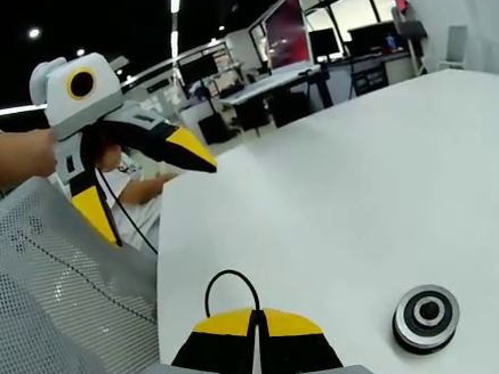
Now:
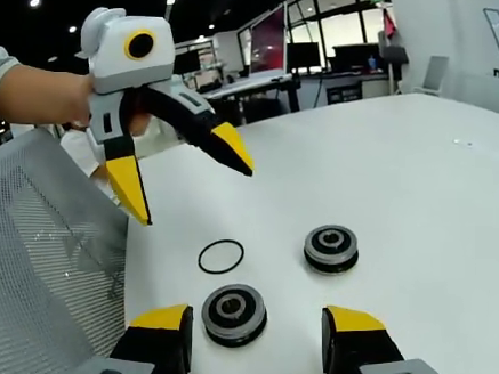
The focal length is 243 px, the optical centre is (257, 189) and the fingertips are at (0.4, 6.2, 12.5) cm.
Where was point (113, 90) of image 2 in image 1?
[71, 133]
